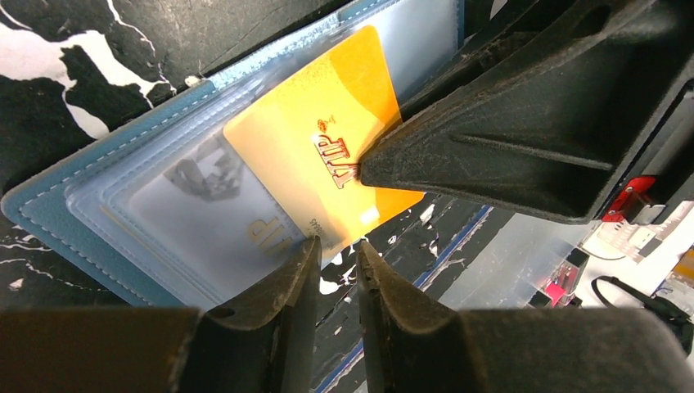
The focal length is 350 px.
Checking: how far is the spot at pixel column 437, row 106 from my camera right now (inches)? Return JSON. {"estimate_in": 4.5}
With the spot at pixel column 67, row 79 as zero, what's the depth of the spot at pixel column 597, row 198 (inches)? Return JSON. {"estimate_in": 1.3}
What's the camera depth reading for the spot at pixel column 377, row 191 (inches)? Return JSON. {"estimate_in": 5.8}
The spot at pixel column 141, row 288 is less than 5.6 in from camera, true? Return JSON. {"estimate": true}
So how far away from us is the spot at pixel column 529, row 120 in this picture (inches)? Return JSON. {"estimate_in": 4.4}
